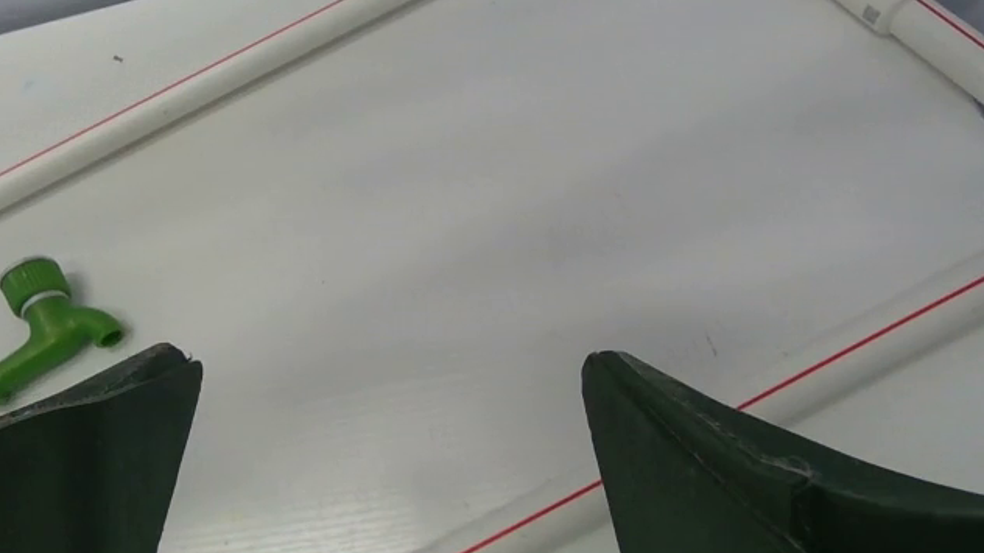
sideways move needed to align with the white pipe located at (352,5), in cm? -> 3.4 cm to the left
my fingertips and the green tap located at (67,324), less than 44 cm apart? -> Yes
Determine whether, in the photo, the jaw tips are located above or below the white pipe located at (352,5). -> Below
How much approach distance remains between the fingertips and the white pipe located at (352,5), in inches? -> 15.7 in
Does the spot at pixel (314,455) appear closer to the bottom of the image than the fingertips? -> Yes
